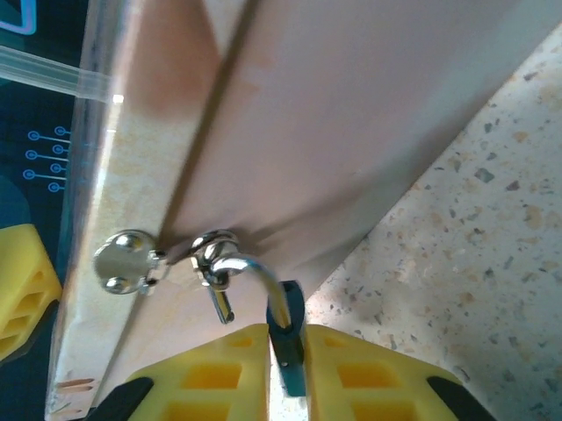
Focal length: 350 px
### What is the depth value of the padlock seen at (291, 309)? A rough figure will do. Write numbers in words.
ten centimetres

